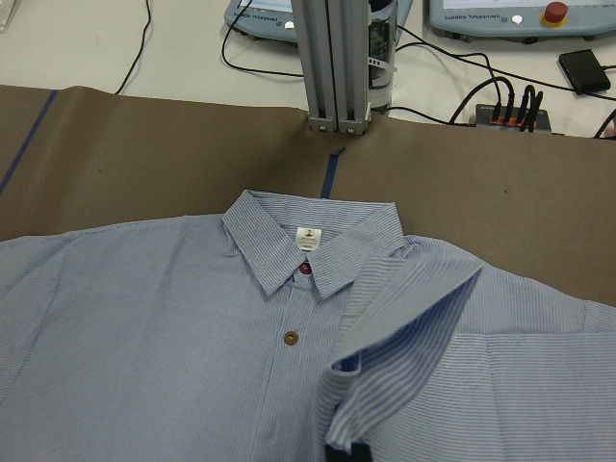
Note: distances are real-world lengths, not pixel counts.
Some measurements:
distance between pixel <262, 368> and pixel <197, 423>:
7.2 centimeters.
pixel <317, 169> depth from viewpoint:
50.0 centimeters.
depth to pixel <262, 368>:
40.7 centimeters.
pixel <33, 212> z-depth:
52.0 centimeters.
